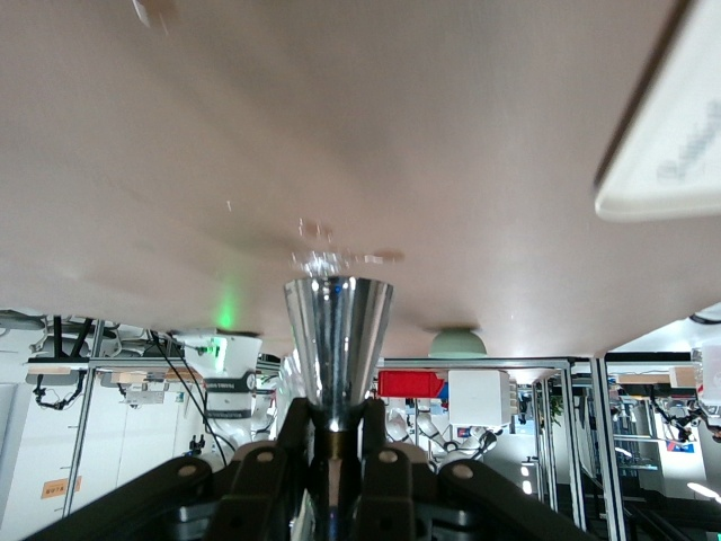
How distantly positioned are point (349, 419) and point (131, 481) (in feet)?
0.20

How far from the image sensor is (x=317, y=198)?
33.8 cm

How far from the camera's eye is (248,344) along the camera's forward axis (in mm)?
1119

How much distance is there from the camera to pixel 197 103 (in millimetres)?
227

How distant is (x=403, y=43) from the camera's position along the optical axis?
0.19 metres

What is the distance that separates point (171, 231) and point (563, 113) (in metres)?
0.34

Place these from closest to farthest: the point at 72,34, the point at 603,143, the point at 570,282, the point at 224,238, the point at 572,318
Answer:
1. the point at 72,34
2. the point at 603,143
3. the point at 224,238
4. the point at 570,282
5. the point at 572,318

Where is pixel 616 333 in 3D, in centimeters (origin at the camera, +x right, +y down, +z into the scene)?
(58.9, 13.5, 101.1)

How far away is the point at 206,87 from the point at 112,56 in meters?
0.04

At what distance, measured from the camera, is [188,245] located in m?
0.45

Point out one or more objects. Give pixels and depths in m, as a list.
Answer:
- shiny metal cup (337, 337): 0.134 m

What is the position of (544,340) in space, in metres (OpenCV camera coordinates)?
(0.489, 0.178, 1.177)

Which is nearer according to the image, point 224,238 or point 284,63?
point 284,63

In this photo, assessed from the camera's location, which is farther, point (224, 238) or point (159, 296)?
point (159, 296)

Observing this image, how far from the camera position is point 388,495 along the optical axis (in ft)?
0.32

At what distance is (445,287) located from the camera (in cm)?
60.9

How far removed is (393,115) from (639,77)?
0.386 ft

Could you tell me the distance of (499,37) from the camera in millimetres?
182
